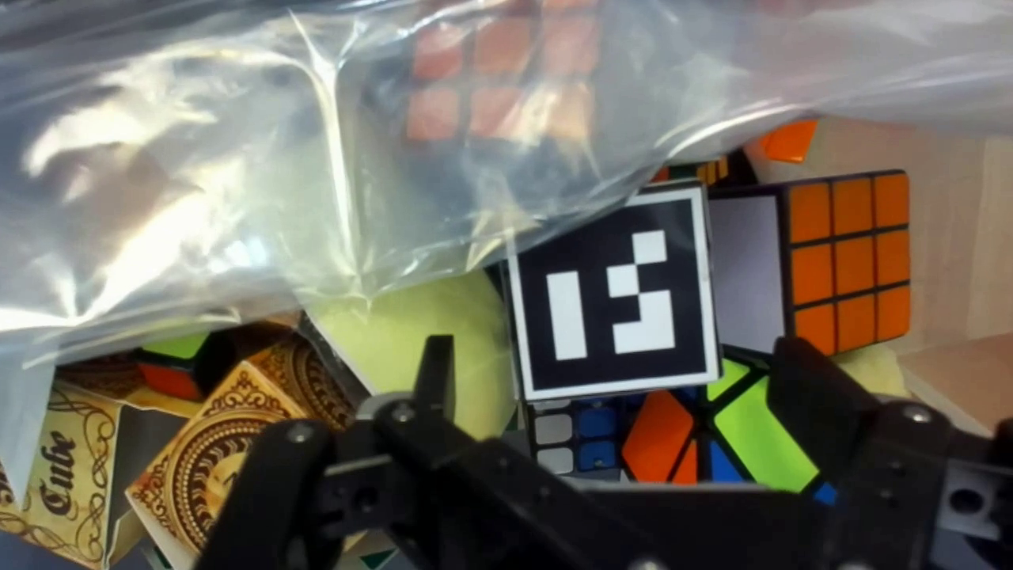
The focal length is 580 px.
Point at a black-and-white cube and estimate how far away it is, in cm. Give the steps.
Position in the image: (610, 286)
Opposite edges: (511, 304), (710, 282)
Span in the image = sqrt((710 - 511)^2 + (304 - 282)^2) = 200 px
Physical span: about 5.5 cm
Depth = focal length * physical span / span in the image = 580 * 5.5 / 200 = 15.9 cm
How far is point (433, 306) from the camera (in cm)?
18.4
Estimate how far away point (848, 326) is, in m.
0.190
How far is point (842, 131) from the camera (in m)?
0.310
